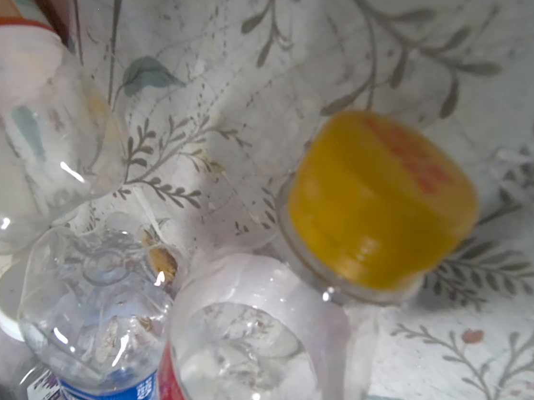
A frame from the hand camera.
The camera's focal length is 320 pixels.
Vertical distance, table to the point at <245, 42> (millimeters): 0
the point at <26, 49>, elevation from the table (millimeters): 27
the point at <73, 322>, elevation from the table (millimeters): 51
